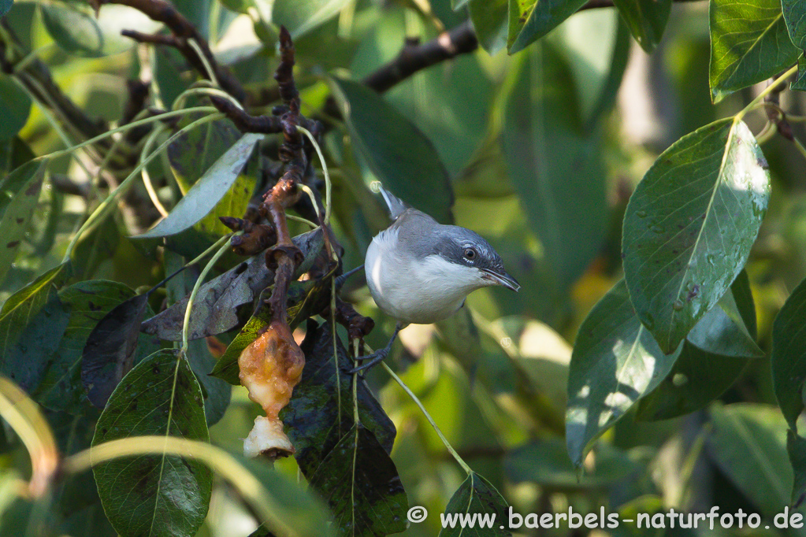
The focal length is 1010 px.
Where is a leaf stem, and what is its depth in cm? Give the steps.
Pixel: (130, 127)
Edge pixels: (39, 157), (213, 106)
Size in pixels = √((213 − 39)² + (157 − 106)²) = 181 px
True size ≈ 8.6 cm
Distance = focal length × true size / size in pixels = 1010 × 8.6 / 181 = 48.0 cm
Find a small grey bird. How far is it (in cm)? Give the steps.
Pixel: (425, 269)
Edge pixels: (369, 291), (488, 243)
Size in pixels = √((488 − 369)² + (291 − 243)²) = 128 px
True size ≈ 6.3 cm
Distance = focal length × true size / size in pixels = 1010 × 6.3 / 128 = 49.7 cm
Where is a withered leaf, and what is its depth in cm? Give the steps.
Pixel: (226, 295)
Edge pixels: (146, 332), (323, 239)
Size in pixels = √((323 − 146)² + (332 − 239)²) = 200 px
True size ≈ 8.6 cm
Distance = focal length × true size / size in pixels = 1010 × 8.6 / 200 = 43.4 cm
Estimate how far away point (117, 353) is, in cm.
45.5
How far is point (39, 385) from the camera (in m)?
0.46
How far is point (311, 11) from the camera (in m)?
0.56
